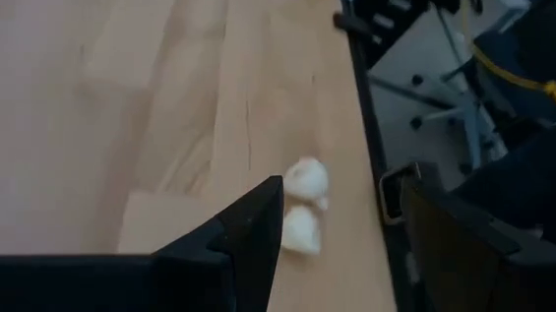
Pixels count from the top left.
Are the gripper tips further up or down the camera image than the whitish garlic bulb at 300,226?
up
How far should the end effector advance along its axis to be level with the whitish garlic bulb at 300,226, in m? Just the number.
0.086
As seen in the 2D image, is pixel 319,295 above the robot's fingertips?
no
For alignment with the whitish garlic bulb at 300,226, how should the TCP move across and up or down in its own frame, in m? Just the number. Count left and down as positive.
+0.022, +0.075
